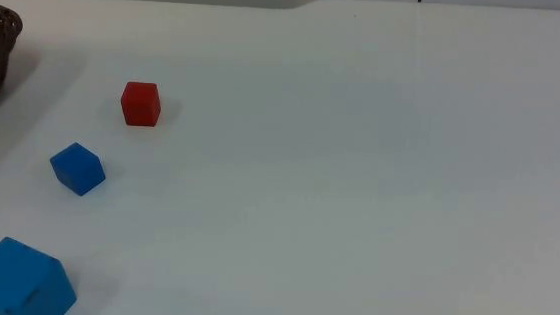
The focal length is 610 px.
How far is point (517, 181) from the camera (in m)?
0.539
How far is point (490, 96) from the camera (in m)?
0.615
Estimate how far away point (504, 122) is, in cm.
58.9
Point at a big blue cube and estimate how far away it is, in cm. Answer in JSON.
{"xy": [17, 291], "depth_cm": 40.8}
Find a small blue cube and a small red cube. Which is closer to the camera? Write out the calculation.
Small blue cube: at (78, 167), depth ≈ 51.7 cm
Small red cube: at (141, 103), depth ≈ 57.0 cm
Comparison: 51.7 < 57.0
Closer to the camera: small blue cube
